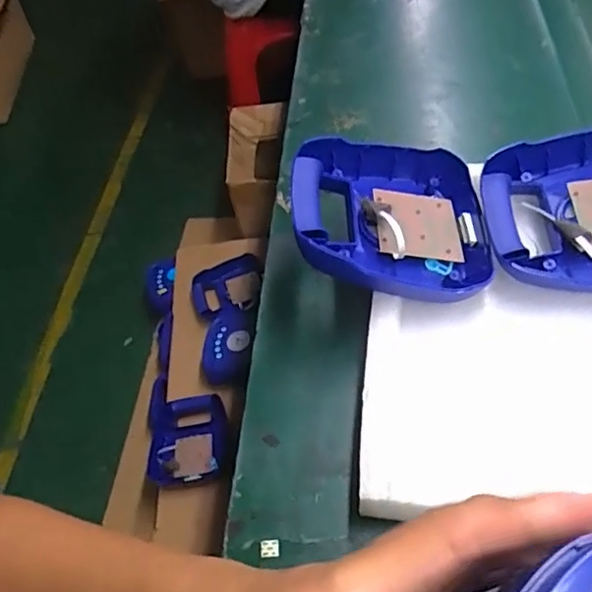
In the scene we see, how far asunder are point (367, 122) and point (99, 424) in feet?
3.324

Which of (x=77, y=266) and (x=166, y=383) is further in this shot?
(x=77, y=266)

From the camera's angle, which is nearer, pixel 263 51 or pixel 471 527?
pixel 471 527

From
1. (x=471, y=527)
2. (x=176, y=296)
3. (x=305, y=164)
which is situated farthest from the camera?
(x=176, y=296)

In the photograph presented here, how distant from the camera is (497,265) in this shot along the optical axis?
1.693 feet

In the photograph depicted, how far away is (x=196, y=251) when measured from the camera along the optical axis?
4.880 ft

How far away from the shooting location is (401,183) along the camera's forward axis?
1.893 feet

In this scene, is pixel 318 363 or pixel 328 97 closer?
pixel 318 363

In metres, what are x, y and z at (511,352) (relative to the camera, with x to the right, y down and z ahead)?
(0.189, 0.050, 0.509)

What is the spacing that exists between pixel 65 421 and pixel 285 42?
1.184m

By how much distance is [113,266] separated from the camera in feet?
6.187

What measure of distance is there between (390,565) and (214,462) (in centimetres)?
96.7

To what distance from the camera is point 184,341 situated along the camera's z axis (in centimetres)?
133.4

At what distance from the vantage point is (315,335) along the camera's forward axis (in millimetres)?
534

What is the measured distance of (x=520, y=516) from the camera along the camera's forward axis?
0.195 m

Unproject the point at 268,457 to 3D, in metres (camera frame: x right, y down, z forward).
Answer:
(-0.022, 0.130, 0.465)

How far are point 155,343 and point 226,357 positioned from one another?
321mm

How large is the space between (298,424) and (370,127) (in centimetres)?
41.7

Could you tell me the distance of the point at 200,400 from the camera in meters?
1.189

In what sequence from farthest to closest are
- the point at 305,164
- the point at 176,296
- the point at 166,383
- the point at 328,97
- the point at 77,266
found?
the point at 77,266
the point at 176,296
the point at 166,383
the point at 328,97
the point at 305,164

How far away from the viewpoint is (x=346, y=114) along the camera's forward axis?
743mm

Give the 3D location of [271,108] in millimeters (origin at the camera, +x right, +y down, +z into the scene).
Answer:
(-64, -494, 1533)

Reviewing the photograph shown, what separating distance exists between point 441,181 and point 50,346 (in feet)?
4.209
